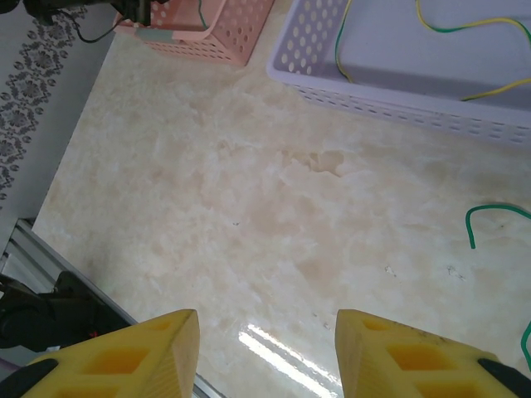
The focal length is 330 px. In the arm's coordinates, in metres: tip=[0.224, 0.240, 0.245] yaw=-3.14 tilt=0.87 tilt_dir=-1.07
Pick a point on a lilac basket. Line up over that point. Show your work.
Lilac basket: pixel (413, 83)
Going straight down, the gripper lands at: (396, 305)
Error right in the image ≈ 0.041 m
Error up in the image ≈ 0.212 m
Image right, in the arm's axes = (cos(yaw), sin(yaw)) = (cos(-3.14), sin(-3.14)) = (-1.000, -0.002)
Image up, in the arm's axes = (-sin(yaw), cos(yaw)) = (0.002, -1.000)
Move = error right × image right + error up × image up = 0.041 × (-1.000, -0.002) + 0.212 × (0.002, -1.000) = (-0.041, -0.212) m
Target = tip + move = (0.224, 0.240) + (-0.041, -0.212) = (0.183, 0.028) m
Distance to move = √((-0.041)² + (-0.212)²) = 0.216 m
Already lined up (within 0.02 m)? 0.216 ≥ 0.02, so no
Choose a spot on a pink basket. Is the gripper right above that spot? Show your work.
Pink basket: pixel (176, 33)
Going straight down, the gripper lands at: (396, 305)
Error right in the image ≈ -0.203 m
Error up in the image ≈ 0.317 m
Image right, in the arm's axes = (cos(yaw), sin(yaw)) = (cos(-3.14), sin(-3.14)) = (-1.000, -0.002)
Image up, in the arm's axes = (-sin(yaw), cos(yaw)) = (0.002, -1.000)
Move = error right × image right + error up × image up = -0.203 × (-1.000, -0.002) + 0.317 × (0.002, -1.000) = (0.204, -0.317) m
Target = tip + move = (0.224, 0.240) + (0.204, -0.317) = (0.428, -0.077) m
Distance to move = √(0.204² + (-0.317)²) = 0.377 m
Lined up (within 0.02 m)? 0.377 ≥ 0.02, so no
